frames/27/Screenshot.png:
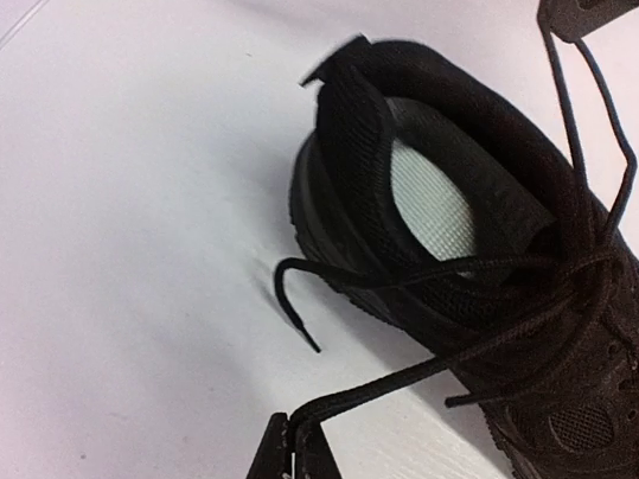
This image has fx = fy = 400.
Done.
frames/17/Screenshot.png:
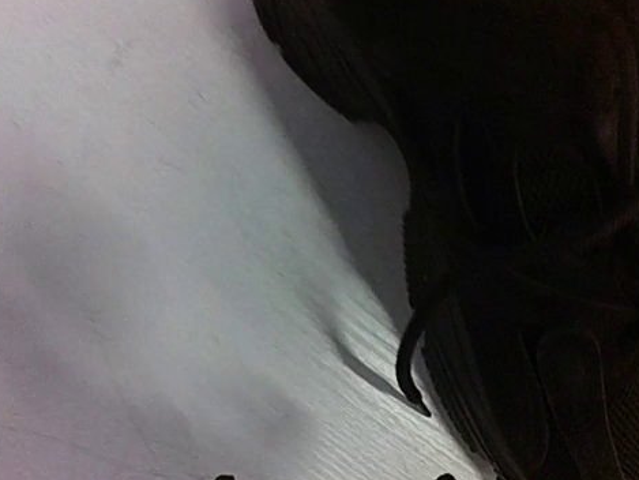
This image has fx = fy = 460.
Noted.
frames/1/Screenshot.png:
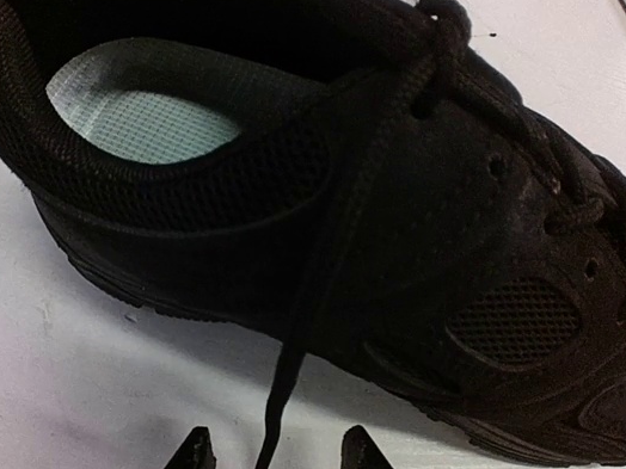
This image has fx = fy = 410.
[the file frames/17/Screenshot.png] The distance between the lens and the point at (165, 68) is 16.5 centimetres.
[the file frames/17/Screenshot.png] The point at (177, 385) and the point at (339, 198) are 8.6 centimetres apart.
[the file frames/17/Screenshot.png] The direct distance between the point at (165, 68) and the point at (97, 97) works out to 2.9 centimetres.
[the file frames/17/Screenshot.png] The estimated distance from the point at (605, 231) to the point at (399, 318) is 8.3 centimetres.
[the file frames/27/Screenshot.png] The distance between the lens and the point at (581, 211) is 9.7 centimetres.
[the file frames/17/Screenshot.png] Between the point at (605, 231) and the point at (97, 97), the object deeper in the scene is the point at (97, 97).
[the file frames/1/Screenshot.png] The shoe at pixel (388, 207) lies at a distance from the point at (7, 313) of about 17.0 centimetres.
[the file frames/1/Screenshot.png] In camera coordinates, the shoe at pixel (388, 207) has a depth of 5.9 centimetres.
